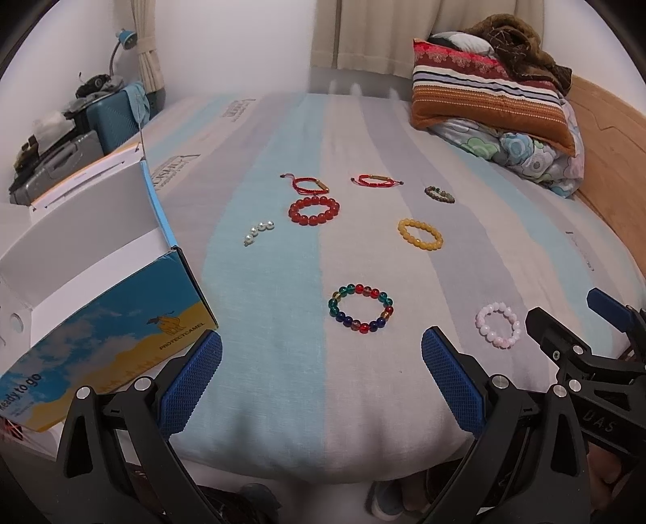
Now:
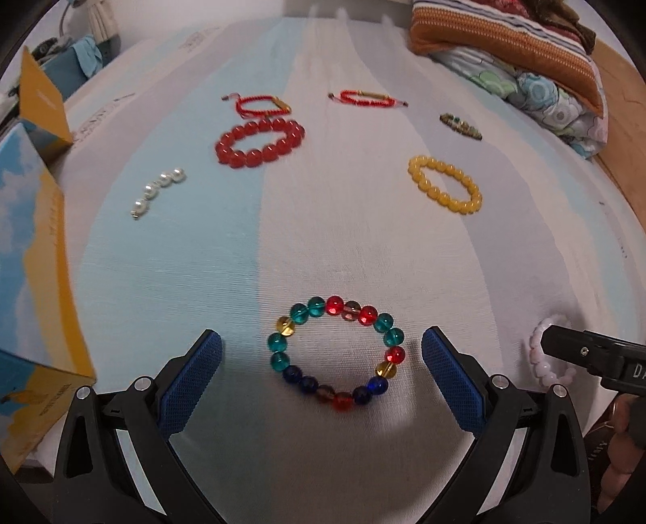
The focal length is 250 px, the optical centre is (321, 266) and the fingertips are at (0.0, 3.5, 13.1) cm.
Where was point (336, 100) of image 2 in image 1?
[356, 183]
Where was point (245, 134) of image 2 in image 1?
[304, 205]
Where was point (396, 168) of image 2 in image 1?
[391, 227]
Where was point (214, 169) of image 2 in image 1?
[290, 225]
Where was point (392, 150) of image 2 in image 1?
[389, 216]
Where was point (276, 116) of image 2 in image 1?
[321, 194]
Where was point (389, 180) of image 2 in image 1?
[386, 234]
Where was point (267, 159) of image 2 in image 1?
[320, 222]
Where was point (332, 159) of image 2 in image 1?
[355, 222]
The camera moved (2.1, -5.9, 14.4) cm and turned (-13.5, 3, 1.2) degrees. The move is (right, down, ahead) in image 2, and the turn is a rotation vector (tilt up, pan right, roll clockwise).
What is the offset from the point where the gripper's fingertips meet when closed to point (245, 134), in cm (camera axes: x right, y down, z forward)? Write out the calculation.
Match in image 1: (304, 205)
Lens distortion: too large to triangulate
Estimated depth ≈ 19.0 cm
Right of the camera ≈ -6.7 cm
Down from the camera ≈ -11.6 cm
From the fingertips = (right, down, depth) − fingertips = (-6.7, -11.6, 19.0) − (0.0, 3.5, 13.1) = (-6.7, -15.1, 5.9) cm
Would the fingertips close on that exact spot? no
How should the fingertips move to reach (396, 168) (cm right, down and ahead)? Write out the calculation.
Match in image 1: (391, 227)
Lens distortion: too large to triangulate
Estimated depth ≈ 18.3 cm
Right of the camera ≈ 6.0 cm
Down from the camera ≈ -7.9 cm
From the fingertips = (right, down, depth) − fingertips = (6.0, -7.9, 18.3) − (0.0, 3.5, 13.1) = (6.0, -11.4, 5.2) cm
Would the fingertips close on that exact spot? no
